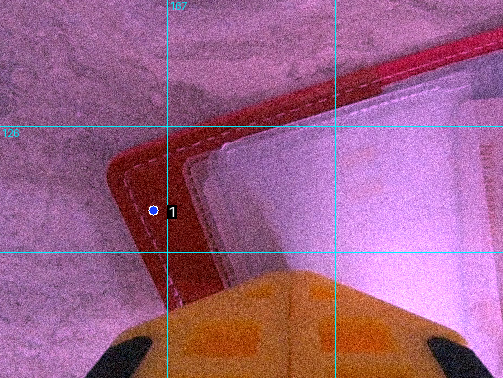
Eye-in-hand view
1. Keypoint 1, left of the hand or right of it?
Left.
